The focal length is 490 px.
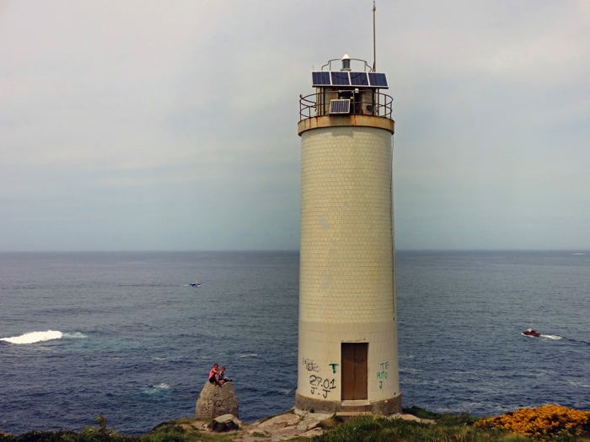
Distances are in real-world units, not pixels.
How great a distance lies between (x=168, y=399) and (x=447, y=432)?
4205cm

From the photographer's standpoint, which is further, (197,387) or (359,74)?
(197,387)

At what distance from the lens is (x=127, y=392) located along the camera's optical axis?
57.8m

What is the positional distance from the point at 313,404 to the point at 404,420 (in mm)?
5141

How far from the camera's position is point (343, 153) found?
1046 inches

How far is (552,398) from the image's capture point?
53875mm

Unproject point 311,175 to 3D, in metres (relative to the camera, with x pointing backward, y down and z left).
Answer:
(-27.19, -2.53, -0.92)

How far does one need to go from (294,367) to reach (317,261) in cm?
4541

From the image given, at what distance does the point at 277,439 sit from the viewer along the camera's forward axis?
23.5 meters

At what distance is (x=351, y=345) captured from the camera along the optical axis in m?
26.4

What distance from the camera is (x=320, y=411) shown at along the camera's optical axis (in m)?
26.1

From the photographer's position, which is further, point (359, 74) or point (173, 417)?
point (173, 417)

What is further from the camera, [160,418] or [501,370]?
[501,370]

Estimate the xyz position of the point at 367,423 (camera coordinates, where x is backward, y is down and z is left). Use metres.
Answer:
(-21.77, 9.02, -3.21)

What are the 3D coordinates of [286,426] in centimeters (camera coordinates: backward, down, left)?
(-2536, 1068, 42)

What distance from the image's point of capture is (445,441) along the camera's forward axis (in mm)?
18297

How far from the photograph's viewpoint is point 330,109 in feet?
87.7

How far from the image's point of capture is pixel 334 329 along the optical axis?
26078 mm

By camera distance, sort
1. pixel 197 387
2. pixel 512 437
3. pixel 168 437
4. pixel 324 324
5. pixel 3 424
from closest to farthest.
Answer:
pixel 512 437
pixel 168 437
pixel 324 324
pixel 3 424
pixel 197 387

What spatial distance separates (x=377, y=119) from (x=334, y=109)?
245 centimetres

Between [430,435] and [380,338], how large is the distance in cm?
732

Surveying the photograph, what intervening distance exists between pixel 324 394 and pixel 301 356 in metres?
2.46

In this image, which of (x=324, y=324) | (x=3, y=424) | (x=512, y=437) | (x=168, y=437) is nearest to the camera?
(x=512, y=437)
